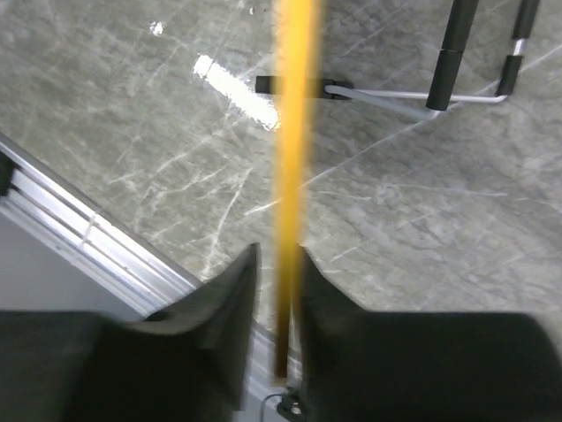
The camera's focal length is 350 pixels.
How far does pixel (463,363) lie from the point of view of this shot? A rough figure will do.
Looks like 0.03 m.

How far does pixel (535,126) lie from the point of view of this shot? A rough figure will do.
Looks like 0.25 m.

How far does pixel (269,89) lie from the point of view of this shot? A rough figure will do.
Looks like 0.28 m.

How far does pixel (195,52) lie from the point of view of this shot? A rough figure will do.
Looks like 0.29 m.

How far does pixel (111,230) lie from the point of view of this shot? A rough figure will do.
Looks like 0.39 m.

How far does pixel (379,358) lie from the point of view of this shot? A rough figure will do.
Looks like 0.03 m.

